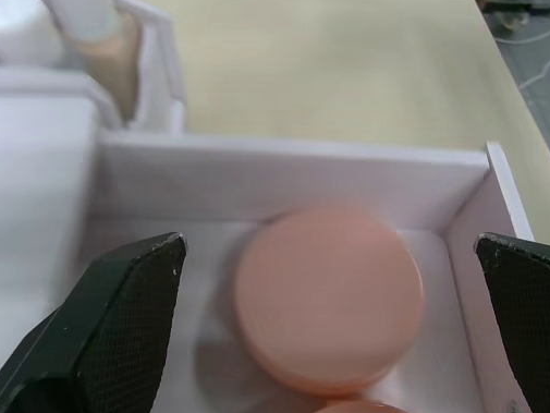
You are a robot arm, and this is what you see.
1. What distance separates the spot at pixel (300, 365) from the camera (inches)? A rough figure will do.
4in.
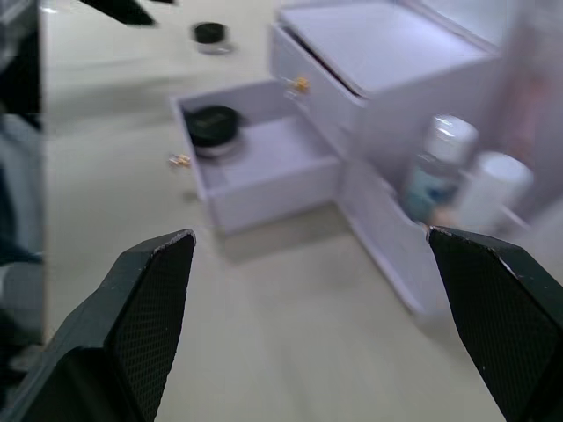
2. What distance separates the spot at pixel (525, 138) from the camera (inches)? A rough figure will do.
12in.
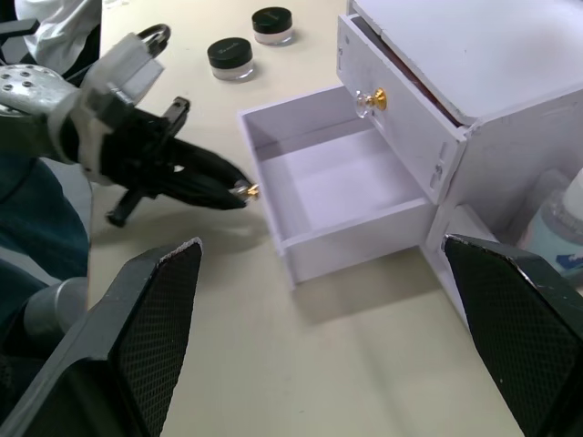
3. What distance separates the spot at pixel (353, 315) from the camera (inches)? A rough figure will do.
9in.
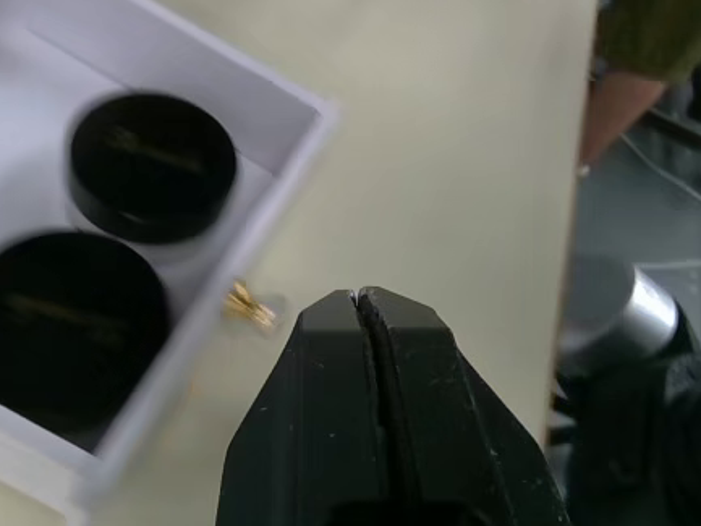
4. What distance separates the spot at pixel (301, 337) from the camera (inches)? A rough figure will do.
3in.
